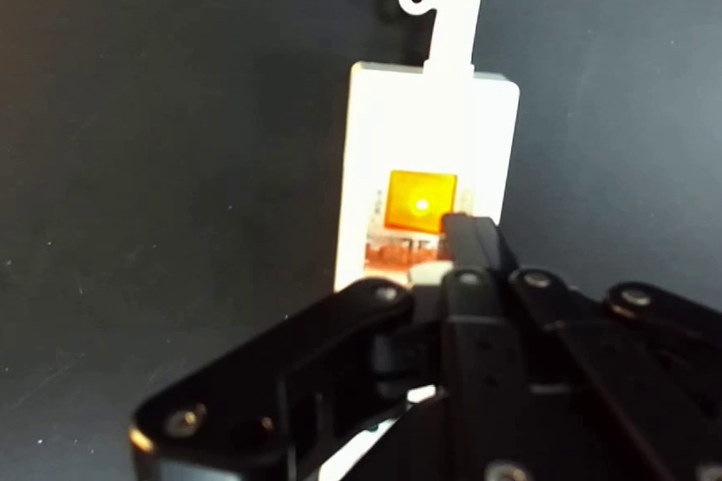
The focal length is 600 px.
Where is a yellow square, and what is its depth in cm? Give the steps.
Position in the image: (421, 192)
Endpoints: (387, 197), (453, 205)
Size in pixels = sqrt((453 - 387)**2 + (205 - 197)**2) = 66 px
Actual size ~ 2.1 cm
Distance from the camera = focal length * actual size / size in pixels = 600 * 2.1 / 66 = 19.1 cm
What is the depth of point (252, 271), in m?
0.233
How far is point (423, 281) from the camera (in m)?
0.137
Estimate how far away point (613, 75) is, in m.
0.213
